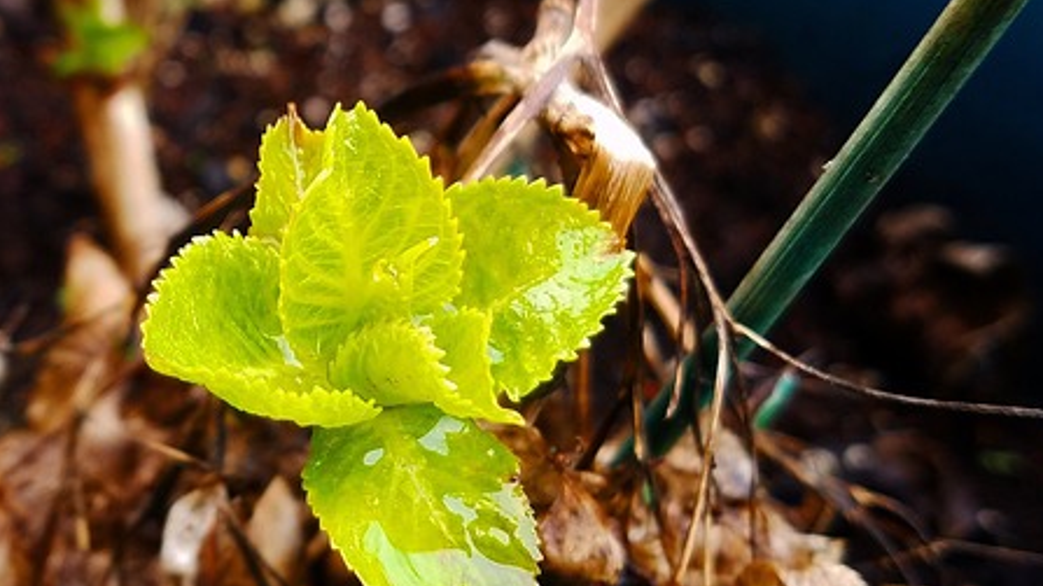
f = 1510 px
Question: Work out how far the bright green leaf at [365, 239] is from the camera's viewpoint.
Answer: 15.0 centimetres, roughly.

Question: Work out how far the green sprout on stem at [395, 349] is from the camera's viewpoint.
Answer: 14.8 centimetres, roughly.

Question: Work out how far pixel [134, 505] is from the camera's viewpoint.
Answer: 20.7 centimetres, roughly.

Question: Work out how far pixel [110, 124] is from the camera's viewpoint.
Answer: 35.4 centimetres, roughly.

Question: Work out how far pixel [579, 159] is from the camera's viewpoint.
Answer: 15.9 centimetres, roughly.

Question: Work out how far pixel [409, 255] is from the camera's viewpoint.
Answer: 14.9 centimetres, roughly.

